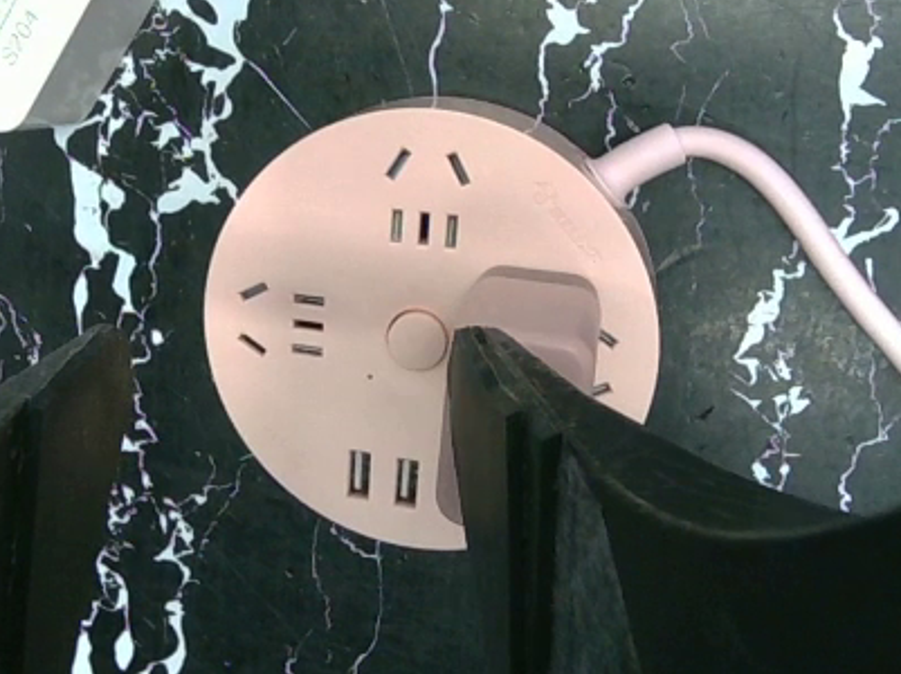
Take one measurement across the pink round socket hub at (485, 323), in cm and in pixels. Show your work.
Physical size ~ 10.6 cm
Opposite edges: (205, 323), (659, 323)
Apparent size = 659 - 205 = 454 px
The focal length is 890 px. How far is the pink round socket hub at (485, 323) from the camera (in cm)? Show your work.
Distance = focal length * physical size / apparent size = 890 * 10.6 / 454 = 20.8 cm
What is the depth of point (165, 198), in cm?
24.9
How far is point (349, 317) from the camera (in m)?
0.210
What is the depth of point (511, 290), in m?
0.182
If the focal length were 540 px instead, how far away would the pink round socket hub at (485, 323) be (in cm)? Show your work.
Distance = focal length * physical size / apparent size = 540 * 10.6 / 454 = 12.6 cm
